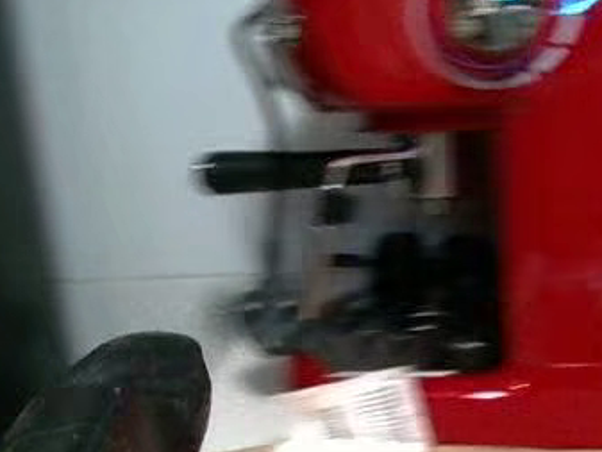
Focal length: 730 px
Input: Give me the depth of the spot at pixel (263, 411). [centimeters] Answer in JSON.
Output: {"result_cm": 41.8}
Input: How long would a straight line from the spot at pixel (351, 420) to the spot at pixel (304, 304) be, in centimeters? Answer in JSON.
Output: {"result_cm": 7.4}
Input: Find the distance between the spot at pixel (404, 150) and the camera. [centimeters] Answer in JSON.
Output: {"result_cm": 39.1}
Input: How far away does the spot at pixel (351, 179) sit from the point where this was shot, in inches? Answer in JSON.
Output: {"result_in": 15.6}
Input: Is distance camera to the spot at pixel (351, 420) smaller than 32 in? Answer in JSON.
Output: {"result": true}
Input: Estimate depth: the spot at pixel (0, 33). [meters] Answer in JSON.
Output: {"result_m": 0.563}
